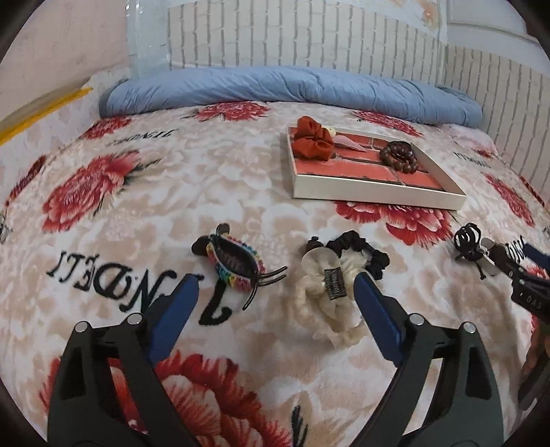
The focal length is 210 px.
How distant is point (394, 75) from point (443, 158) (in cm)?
97.3

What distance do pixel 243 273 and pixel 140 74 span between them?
4.639 feet

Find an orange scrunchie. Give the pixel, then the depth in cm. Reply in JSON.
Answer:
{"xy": [312, 143], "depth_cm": 34.3}

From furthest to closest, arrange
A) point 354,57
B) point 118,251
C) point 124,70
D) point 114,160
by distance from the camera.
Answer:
point 354,57 → point 124,70 → point 114,160 → point 118,251

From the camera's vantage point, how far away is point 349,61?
95.7 cm

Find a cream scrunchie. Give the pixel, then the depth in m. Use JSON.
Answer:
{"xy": [327, 292], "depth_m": 0.162}

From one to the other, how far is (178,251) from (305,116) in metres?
0.311

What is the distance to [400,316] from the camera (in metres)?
0.069

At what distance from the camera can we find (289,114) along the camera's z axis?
601mm

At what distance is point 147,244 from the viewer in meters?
0.209

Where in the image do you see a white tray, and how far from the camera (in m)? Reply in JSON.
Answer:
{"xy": [375, 197], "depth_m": 0.274}

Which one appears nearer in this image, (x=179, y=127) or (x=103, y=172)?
(x=103, y=172)

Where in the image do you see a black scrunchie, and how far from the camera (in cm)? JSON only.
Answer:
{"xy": [361, 249], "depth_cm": 21.9}

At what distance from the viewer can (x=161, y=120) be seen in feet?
1.961

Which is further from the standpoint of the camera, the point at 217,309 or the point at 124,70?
the point at 124,70

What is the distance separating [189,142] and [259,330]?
40.9 centimetres

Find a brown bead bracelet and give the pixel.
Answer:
(399, 158)

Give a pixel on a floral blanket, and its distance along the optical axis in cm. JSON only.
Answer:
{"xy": [155, 206], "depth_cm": 25.5}

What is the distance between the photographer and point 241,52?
91.8 centimetres

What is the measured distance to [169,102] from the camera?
2.302 ft

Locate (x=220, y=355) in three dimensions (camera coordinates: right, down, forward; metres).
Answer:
(-0.040, 0.101, 0.131)

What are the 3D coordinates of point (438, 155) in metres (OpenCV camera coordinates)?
(0.469, -0.183, 0.456)

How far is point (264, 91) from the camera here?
0.721m
